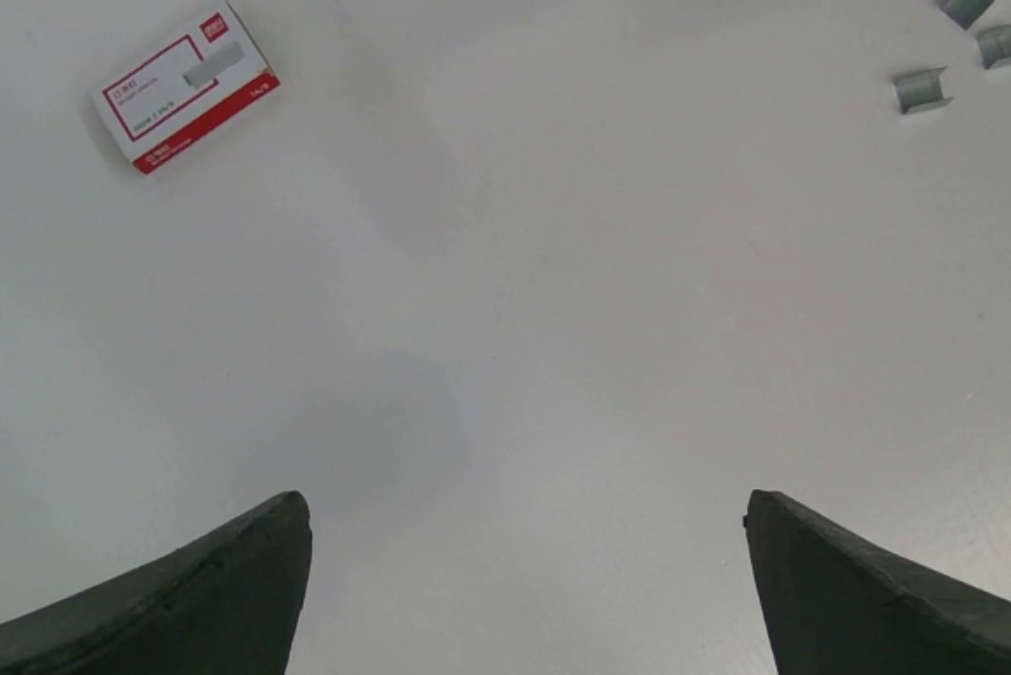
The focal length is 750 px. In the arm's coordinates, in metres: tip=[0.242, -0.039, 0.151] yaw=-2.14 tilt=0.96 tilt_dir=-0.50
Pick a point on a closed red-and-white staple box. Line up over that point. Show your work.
Closed red-and-white staple box: at (186, 91)
Spot straight below the gripper: (568, 493)
Gap right in the picture ≈ -0.152 m
Gap up in the picture ≈ 0.162 m
Picture right, in the arm's axes = (cos(yaw), sin(yaw)) = (cos(-2.14), sin(-2.14)) = (-0.539, -0.842)
Picture up, in the arm's axes = (-sin(yaw), cos(yaw)) = (0.842, -0.539)
Move = gap right × picture right + gap up × picture up = -0.152 × (-0.539, -0.842) + 0.162 × (0.842, -0.539) = (0.218, 0.041) m
Goal = tip + move = (0.242, -0.039) + (0.218, 0.041) = (0.460, 0.002) m
Distance to move = √(0.218² + 0.041²) = 0.222 m
Already lined up (within 0.02 m)? 0.222 ≥ 0.02, so no
